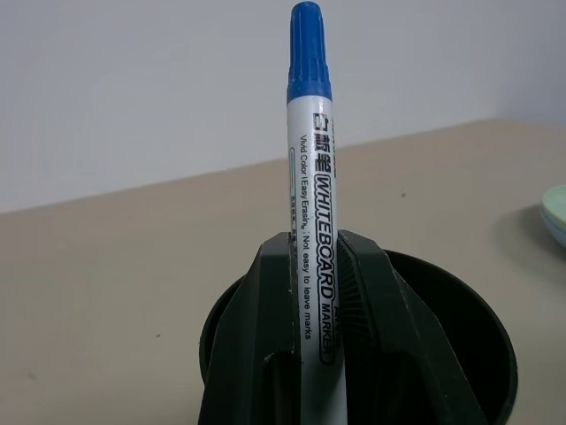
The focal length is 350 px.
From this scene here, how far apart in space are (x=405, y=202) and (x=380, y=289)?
14.46 inches

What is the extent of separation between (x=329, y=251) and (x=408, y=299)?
27mm

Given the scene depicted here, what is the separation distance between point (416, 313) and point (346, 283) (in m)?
0.019

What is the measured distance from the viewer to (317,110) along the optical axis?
0.096 m

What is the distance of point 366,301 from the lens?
2.55 inches

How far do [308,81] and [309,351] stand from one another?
0.072 m

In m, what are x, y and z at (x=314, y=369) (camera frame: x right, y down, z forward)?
(0.007, 0.036, 0.080)

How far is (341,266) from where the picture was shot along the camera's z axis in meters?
0.085

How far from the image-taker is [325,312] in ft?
0.275

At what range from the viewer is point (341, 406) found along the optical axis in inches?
3.10

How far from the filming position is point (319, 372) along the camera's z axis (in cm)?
8.0

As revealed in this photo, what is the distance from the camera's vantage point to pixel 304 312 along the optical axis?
0.083 meters

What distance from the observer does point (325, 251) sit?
8.8 centimetres

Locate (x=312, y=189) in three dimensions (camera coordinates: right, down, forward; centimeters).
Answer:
(0.8, -0.7, 9.2)

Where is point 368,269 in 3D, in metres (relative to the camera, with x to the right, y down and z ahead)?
(0.018, 0.011, 0.073)

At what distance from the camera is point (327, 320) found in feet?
0.273

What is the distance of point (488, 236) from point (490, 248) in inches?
0.85
